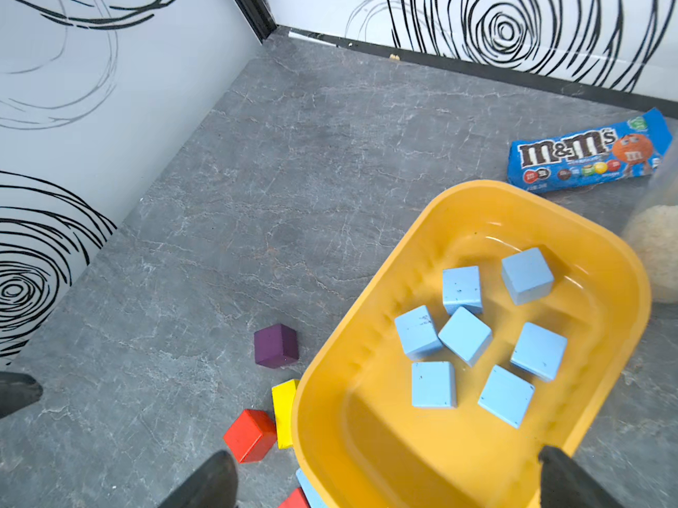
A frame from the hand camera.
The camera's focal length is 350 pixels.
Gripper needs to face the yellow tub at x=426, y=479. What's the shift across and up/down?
Needs 2.9 centimetres right and 16.7 centimetres down to point at the yellow tub.
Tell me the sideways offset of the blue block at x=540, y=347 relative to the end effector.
Best guess: 10.9 centimetres right.
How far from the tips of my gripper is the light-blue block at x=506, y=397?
The gap is 17.5 centimetres.
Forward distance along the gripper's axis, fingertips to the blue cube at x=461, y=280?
18.9 centimetres along the approach axis.
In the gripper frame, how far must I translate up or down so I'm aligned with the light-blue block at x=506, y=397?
The up/down move of the end effector in its own frame that lines it up with the light-blue block at x=506, y=397 is 9.8 centimetres down.
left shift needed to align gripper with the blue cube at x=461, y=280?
no
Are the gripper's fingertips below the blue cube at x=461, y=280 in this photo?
Yes.
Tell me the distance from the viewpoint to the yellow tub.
It's 26.6 centimetres away.
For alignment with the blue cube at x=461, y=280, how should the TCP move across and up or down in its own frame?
In gripper coordinates, pointing the fingers straight at the blue cube at x=461, y=280 calls for a shift of 5.9 centimetres right and 4.9 centimetres down.
